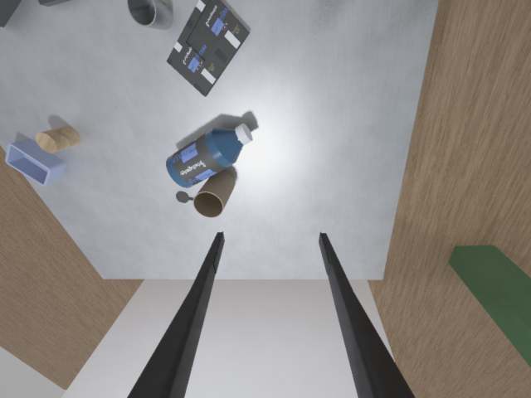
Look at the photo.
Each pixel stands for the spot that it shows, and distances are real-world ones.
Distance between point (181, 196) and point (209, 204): 9cm
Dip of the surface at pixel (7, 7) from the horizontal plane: 90 deg
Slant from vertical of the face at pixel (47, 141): 89 deg
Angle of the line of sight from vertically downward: 32 deg
